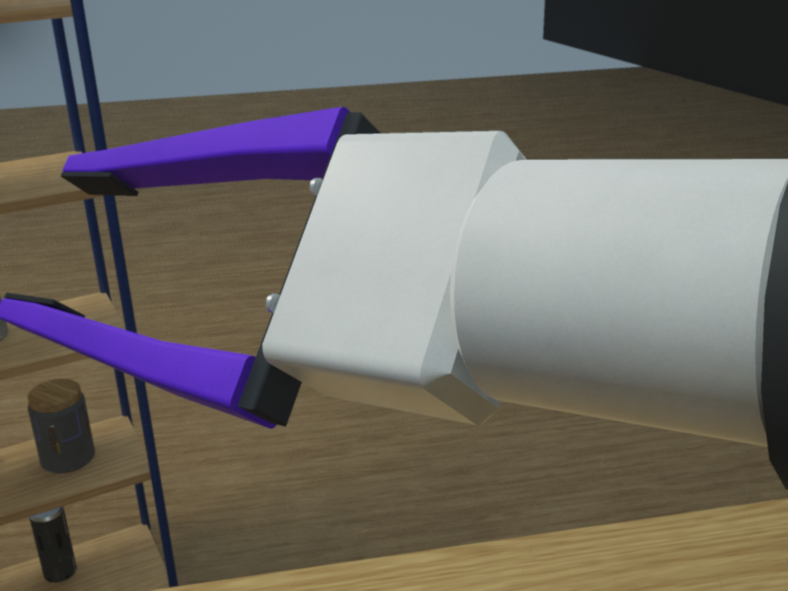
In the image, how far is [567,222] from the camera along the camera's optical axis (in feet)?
0.608

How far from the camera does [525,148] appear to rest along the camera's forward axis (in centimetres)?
362.4

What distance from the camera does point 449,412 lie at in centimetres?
22.0

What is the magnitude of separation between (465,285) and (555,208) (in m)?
0.024

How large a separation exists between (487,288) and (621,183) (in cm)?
3.4

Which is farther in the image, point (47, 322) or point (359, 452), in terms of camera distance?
point (359, 452)

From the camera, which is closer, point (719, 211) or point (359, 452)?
point (719, 211)

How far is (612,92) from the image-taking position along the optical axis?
436.6 centimetres

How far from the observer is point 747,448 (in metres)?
1.848

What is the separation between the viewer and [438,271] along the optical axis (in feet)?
0.695

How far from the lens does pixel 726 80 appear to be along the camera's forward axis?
171.69 inches

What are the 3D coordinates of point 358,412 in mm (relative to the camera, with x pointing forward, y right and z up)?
(1993, -76, -249)

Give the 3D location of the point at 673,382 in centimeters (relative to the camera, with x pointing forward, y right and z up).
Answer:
(17.4, 5.2, -1.6)

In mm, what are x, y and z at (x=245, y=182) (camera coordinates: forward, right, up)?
(3342, -528, 402)

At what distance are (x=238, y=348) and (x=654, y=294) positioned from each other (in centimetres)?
213.2

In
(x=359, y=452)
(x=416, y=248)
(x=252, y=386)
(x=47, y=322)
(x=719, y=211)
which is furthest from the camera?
(x=359, y=452)

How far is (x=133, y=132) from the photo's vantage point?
155.47 inches

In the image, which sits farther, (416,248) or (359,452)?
(359,452)

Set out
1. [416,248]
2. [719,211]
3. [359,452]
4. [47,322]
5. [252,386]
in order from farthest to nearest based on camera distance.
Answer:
[359,452] > [47,322] > [252,386] > [416,248] > [719,211]

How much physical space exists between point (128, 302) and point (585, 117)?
3055 mm

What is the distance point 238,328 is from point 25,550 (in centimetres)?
84.5

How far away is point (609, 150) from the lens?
141.03 inches

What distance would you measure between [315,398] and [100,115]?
999 mm
